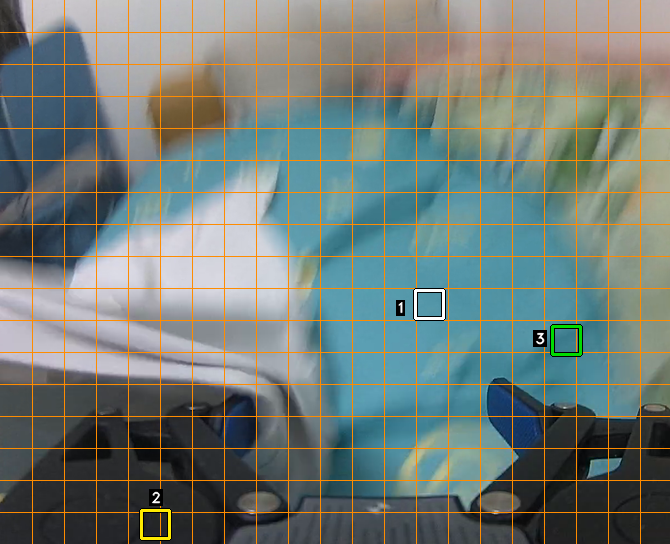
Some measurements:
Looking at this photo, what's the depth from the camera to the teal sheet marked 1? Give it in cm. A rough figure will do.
38

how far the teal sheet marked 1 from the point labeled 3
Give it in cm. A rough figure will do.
13

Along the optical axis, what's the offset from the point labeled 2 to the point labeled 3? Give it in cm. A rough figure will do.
25

